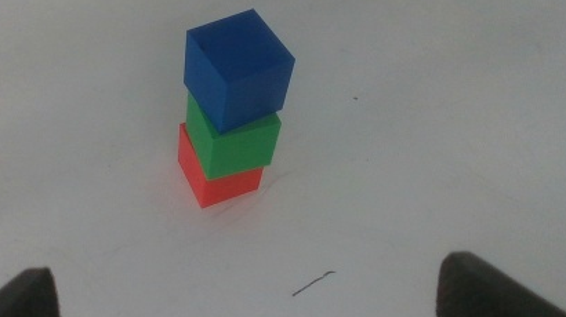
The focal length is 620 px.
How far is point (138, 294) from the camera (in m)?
0.449
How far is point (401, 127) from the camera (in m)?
0.570
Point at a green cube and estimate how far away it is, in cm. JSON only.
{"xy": [235, 152], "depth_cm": 43.3}
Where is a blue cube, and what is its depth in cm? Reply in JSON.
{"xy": [238, 58], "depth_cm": 38.4}
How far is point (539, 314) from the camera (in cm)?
9.1
